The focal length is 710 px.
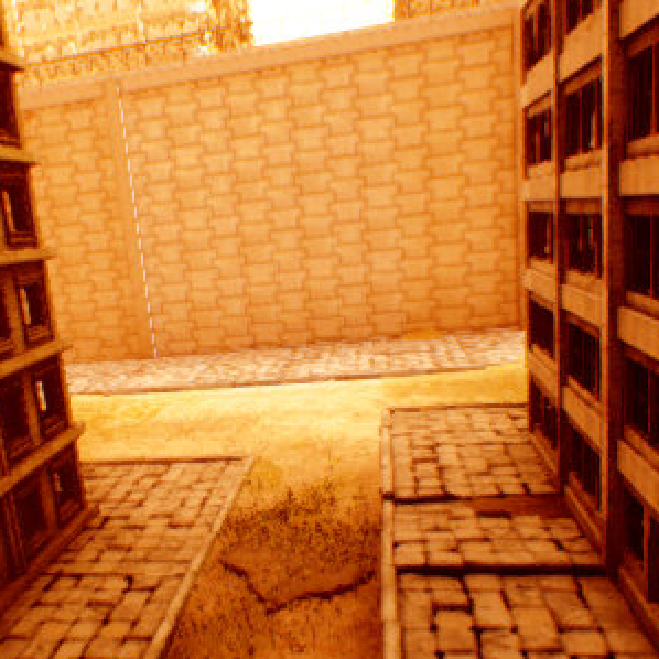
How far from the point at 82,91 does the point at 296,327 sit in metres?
21.0

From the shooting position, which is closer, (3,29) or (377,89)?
(3,29)

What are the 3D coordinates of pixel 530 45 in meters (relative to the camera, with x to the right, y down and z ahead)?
(6.21, -9.10, 25.12)

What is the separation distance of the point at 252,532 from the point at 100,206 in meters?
32.1

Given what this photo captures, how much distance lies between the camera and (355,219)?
1826 inches

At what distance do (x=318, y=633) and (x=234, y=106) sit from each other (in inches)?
1447

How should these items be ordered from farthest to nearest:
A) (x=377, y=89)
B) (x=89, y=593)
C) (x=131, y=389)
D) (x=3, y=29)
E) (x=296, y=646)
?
(x=377, y=89) > (x=131, y=389) > (x=3, y=29) > (x=89, y=593) > (x=296, y=646)

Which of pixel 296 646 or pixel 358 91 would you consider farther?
pixel 358 91

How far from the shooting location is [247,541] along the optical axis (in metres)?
20.1

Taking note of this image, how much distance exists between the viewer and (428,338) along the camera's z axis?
4633 centimetres

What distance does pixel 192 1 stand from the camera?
176ft

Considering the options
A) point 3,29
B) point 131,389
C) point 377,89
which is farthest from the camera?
point 377,89

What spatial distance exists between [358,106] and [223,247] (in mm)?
12009

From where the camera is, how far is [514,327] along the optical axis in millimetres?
46611

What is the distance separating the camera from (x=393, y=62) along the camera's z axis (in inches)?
1764

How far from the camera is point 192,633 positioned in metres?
16.7

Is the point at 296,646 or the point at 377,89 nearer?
the point at 296,646

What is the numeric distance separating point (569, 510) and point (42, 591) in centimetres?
1552

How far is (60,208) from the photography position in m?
47.3

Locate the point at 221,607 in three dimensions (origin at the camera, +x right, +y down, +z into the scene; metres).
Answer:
(-2.87, 7.28, 17.70)

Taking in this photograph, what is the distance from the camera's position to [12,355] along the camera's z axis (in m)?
20.2

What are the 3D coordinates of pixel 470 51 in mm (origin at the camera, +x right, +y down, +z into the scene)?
(7725, -15989, 44537)

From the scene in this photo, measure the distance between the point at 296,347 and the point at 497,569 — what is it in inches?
1206
